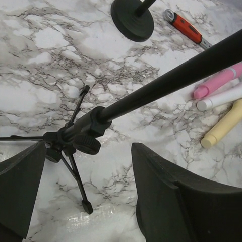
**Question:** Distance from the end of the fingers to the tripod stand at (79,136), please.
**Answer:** 1.2 cm

